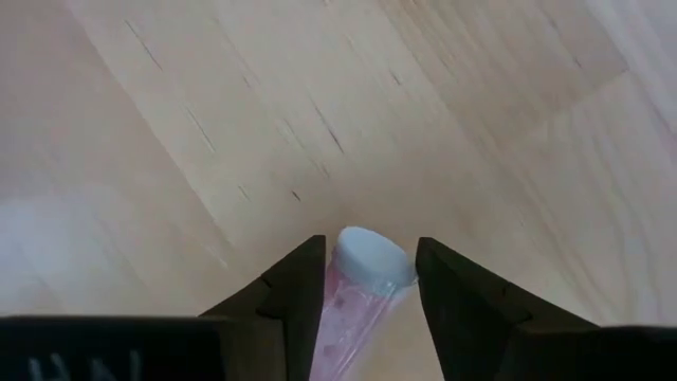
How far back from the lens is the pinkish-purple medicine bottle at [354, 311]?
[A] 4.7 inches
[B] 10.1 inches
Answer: A
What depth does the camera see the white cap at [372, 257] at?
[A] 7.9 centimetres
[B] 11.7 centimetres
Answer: B
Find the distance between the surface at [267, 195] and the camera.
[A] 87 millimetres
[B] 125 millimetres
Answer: B
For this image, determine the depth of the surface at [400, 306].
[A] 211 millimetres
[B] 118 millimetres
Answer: B
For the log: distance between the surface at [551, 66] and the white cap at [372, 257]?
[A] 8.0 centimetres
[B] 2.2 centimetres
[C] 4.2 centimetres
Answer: A
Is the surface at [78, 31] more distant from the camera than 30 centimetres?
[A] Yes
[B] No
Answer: B
